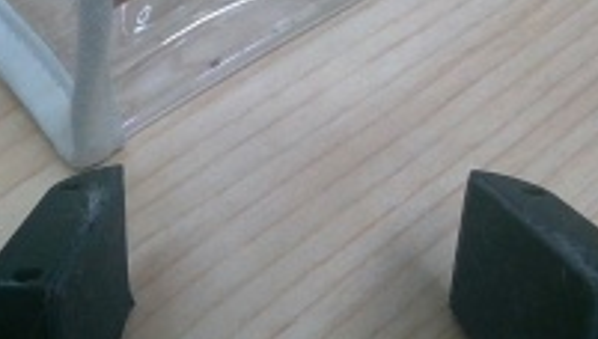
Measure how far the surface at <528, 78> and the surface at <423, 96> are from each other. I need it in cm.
About 2.3 cm.
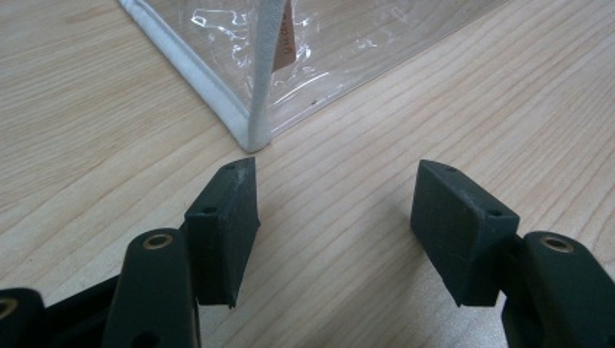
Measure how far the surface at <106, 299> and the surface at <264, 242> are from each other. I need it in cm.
About 5.0 cm.
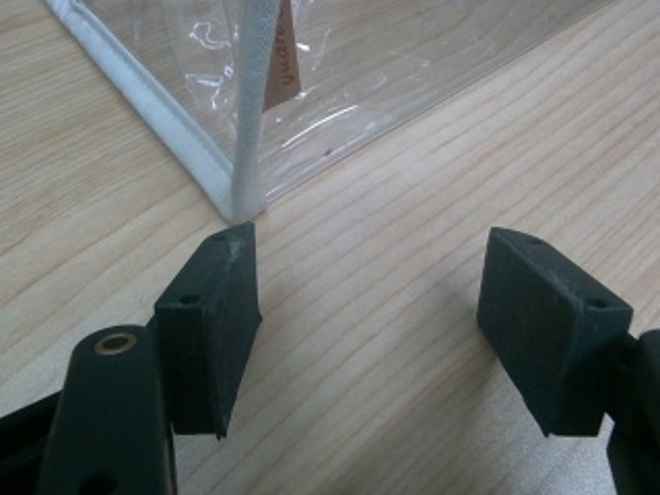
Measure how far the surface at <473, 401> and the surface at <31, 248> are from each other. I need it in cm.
About 11.7 cm.
